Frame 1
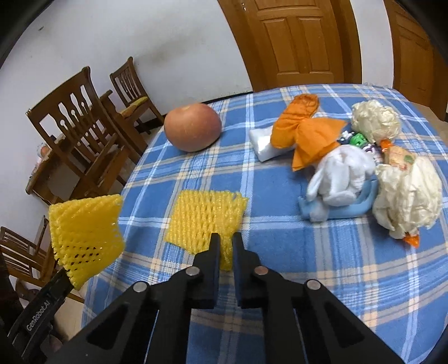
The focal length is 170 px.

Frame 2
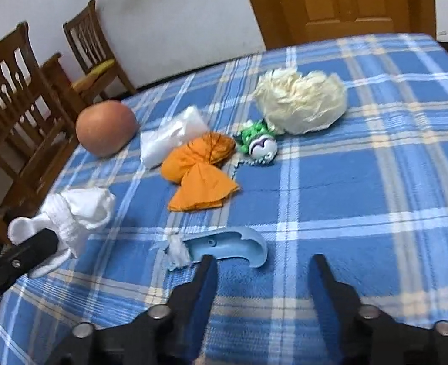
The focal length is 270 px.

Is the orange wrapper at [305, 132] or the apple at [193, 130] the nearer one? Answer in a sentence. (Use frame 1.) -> That would be the orange wrapper.
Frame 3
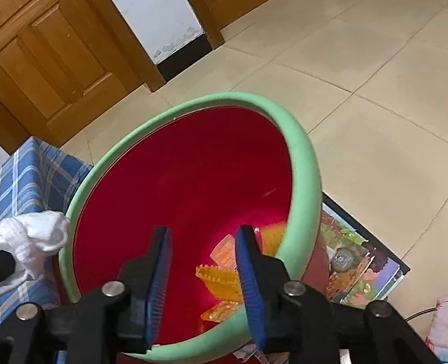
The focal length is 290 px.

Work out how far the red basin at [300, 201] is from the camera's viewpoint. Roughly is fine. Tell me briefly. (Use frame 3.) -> 17 cm or so.
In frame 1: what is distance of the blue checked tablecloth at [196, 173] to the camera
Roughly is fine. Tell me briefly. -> Depth: 21 cm.
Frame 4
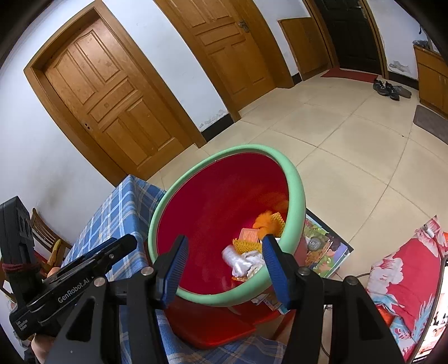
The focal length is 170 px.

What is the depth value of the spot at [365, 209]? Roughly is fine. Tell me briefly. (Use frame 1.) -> Around 10 cm.
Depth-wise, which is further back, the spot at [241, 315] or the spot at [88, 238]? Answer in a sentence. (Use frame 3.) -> The spot at [88, 238] is the farther one.
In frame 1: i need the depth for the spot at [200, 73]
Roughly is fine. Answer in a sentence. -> I'd say 123 cm.
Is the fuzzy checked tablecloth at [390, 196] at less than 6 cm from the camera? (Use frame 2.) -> no
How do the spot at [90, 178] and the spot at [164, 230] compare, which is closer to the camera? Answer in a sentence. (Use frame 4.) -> The spot at [164, 230] is closer.
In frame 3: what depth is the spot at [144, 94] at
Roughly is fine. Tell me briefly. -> Approximately 163 cm.
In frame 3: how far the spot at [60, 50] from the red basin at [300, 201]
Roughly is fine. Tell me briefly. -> ~174 cm
